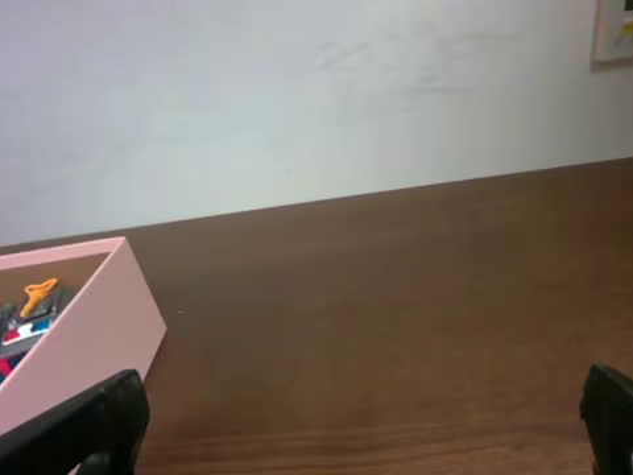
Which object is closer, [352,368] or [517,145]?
[352,368]

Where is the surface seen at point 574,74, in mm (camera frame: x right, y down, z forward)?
(337, -214, 528)

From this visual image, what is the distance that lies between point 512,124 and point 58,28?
0.591 m

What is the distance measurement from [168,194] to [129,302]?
1.004 feet

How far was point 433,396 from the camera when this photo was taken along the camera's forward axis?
29.5 centimetres

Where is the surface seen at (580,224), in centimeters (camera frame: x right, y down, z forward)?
(29.3, -1.4, 44.8)

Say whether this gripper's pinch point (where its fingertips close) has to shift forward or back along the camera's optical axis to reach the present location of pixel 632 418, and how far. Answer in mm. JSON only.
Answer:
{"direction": "back", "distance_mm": 24}

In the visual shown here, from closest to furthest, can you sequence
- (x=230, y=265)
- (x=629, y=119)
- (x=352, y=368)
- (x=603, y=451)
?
(x=603, y=451)
(x=352, y=368)
(x=230, y=265)
(x=629, y=119)

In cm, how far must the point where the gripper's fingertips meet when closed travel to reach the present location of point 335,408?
22.8

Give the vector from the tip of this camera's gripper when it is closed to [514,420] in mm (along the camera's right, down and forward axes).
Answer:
(120, 84, 171)

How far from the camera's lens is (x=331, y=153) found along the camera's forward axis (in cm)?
60.1

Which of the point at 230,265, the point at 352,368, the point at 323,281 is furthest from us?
the point at 230,265

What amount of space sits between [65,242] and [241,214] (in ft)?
0.876

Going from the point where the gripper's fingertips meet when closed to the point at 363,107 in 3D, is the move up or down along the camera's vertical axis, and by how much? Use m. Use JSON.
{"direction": "up", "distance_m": 0.208}

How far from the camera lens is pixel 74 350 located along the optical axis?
0.290 m

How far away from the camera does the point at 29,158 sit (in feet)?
2.056

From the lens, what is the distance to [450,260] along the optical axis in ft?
1.424

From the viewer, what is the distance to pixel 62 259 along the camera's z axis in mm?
380

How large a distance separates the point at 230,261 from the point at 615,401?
0.470 meters

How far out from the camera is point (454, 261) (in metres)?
0.431

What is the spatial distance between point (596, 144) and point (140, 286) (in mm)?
604

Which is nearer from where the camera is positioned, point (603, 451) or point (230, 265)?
point (603, 451)

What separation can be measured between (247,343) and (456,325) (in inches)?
7.19

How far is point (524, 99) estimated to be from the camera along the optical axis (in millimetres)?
548

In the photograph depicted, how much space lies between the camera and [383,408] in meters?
0.296

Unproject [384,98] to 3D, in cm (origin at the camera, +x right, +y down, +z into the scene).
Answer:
(9.1, -18.4, 56.0)

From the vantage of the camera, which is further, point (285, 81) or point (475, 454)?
point (285, 81)
